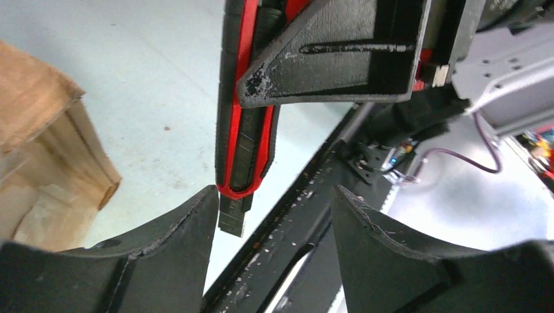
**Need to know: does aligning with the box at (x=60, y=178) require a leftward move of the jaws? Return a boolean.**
true

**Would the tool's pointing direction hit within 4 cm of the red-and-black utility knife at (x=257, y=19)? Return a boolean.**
false

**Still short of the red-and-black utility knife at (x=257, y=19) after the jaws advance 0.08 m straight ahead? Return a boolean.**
false

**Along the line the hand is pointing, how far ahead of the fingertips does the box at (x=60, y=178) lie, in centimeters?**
2.0 cm

